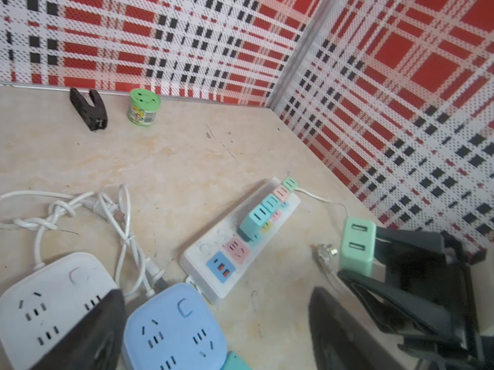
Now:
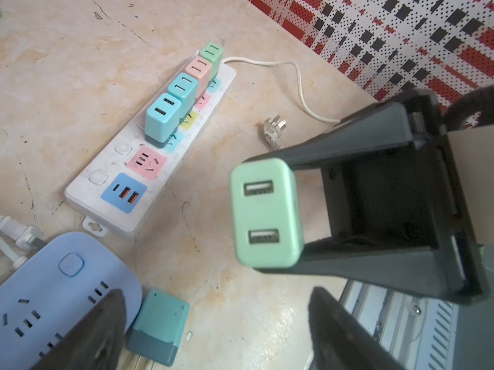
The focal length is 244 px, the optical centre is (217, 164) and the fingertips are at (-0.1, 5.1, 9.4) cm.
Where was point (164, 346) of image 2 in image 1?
out of view
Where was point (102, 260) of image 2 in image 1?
[204, 312]
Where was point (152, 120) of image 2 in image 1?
[251, 221]
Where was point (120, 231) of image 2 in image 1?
[213, 296]
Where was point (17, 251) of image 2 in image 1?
[150, 284]
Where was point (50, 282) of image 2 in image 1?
[171, 315]
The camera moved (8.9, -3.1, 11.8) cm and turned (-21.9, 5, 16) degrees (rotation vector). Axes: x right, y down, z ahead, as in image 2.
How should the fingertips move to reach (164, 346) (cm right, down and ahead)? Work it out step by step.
Match in image 1: out of view, so can't triangulate
Depth ≈ 19.8 cm
Right of the camera ≈ -4.4 cm
Down from the camera ≈ 13.9 cm
From the fingertips = (right, down, depth) − fingertips = (-4.4, 13.9, 19.8) − (-0.1, 5.1, 9.4) = (-4.3, 8.8, 10.4) cm
Between the fingers? no
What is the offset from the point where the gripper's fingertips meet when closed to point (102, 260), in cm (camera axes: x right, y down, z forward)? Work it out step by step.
Match in image 1: (204, 312)
Lens distortion: small
Without the rotation = (204, 312) rotated by (21.9, -5, -16) degrees = (210, 206)
Parallax in x = 210 − 102 = 108 px
Pixels from centre = 210 − 217 = -7 px
Depth = (focal length × move right − pixels from centre × move ahead) ÷ parallax = (244 × 8.9 − (-7) × 11.8) ÷ 108 = (2171.6 − (-82.6)) ÷ 108 = 2254.2 ÷ 108 = 20.9 cm
Right of the camera ≈ -9.9 cm
Down from the camera ≈ 7.7 cm
From the fingertips = (right, down, depth) − fingertips = (-9.9, 7.7, 20.9) − (-0.1, 5.1, 9.4) = (-9.8, 2.6, 11.5) cm
Between the fingers? no
